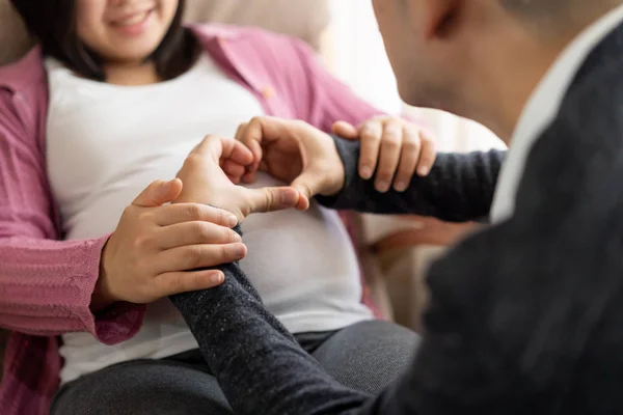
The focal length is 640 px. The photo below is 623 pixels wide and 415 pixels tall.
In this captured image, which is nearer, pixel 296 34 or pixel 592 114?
pixel 592 114

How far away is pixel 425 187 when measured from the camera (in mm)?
823

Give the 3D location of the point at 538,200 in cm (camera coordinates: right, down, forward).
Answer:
(11, 0, 32)

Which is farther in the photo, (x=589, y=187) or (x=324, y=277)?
(x=324, y=277)

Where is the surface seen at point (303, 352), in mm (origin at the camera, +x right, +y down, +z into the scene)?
(-6, 121, 535)

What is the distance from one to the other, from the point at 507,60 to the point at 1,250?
1.90 ft

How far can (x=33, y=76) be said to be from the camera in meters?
0.92

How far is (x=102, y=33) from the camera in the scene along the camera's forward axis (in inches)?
36.0

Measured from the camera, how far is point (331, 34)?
1166mm

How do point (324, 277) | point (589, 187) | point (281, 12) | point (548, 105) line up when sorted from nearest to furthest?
point (589, 187)
point (548, 105)
point (324, 277)
point (281, 12)

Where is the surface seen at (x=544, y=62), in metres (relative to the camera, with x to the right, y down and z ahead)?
(0.16, -0.10, 0.44)

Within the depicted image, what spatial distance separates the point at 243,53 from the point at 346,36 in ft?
0.87

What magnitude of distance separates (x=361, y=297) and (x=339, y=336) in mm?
152

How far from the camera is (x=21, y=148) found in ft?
2.74

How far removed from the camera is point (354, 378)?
68 centimetres

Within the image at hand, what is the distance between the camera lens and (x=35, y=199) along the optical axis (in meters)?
0.82

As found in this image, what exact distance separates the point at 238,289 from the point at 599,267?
1.13 feet

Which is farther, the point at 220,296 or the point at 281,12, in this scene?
the point at 281,12

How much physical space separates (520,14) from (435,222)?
0.67m

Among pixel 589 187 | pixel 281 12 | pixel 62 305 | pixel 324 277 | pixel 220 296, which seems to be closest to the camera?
pixel 589 187

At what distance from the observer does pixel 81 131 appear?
2.83ft

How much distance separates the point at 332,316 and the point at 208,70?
17.5 inches

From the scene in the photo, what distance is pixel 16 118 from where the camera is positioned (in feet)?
2.84
